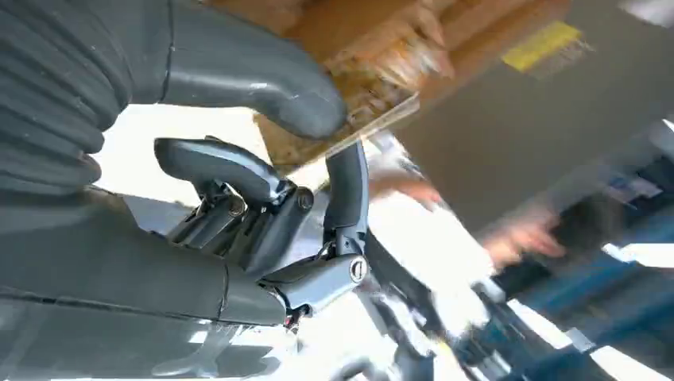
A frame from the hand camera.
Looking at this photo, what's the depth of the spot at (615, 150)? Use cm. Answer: Roughly 29.2cm.
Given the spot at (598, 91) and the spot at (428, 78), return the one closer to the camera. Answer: I'd say the spot at (428, 78).
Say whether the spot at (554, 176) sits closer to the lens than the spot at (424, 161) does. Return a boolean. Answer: true
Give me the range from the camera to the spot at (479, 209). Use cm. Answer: That's 31.1cm.
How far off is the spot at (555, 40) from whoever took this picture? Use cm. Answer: Depth: 35.1cm.
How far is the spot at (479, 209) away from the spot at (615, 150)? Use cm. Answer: They're about 12.2cm apart.
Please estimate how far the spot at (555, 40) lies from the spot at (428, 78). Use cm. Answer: Just about 23.2cm.
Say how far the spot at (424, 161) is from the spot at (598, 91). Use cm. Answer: Looks like 16.9cm.
